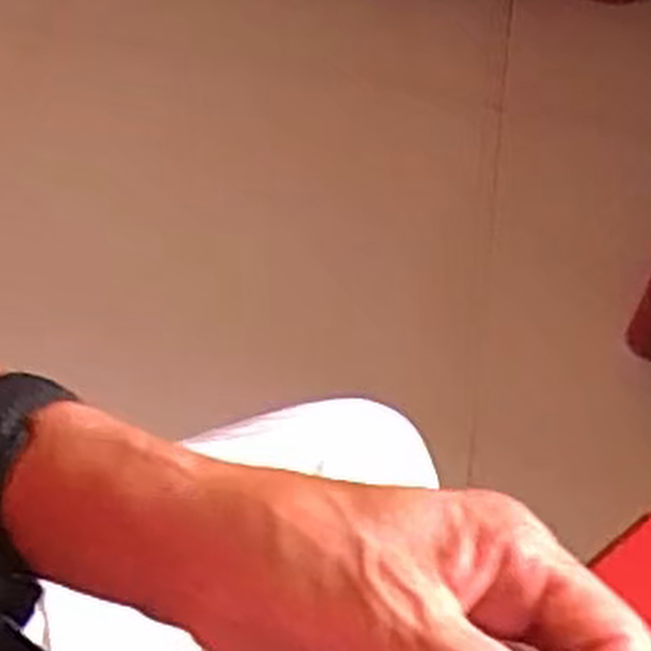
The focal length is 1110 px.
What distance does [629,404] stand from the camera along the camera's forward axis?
1.32 m

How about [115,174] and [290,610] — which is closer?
[290,610]

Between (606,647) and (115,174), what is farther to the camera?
(115,174)

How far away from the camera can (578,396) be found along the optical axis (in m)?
1.34

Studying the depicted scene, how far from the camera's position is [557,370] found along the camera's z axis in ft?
4.44

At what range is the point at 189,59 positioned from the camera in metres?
1.56

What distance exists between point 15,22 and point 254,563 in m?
1.44

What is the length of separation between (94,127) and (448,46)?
20.26 inches

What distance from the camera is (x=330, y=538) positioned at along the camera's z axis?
0.29 m

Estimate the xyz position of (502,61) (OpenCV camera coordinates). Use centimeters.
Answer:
(25.4, -38.0, 158.0)

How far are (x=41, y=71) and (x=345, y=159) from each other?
44.6 centimetres

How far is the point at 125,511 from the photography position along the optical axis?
305mm

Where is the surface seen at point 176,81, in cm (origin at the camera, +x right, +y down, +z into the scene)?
(-21.2, -34.6, 155.2)

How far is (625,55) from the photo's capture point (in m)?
1.57

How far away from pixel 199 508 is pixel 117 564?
3.8 centimetres

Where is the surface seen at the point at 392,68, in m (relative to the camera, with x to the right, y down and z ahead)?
(0.096, -0.371, 1.583)

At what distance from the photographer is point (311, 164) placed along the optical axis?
1.53 metres

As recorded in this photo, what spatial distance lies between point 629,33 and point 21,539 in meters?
1.44

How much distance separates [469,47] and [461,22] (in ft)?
0.15

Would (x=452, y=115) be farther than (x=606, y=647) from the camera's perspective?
Yes

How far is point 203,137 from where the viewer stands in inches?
60.29
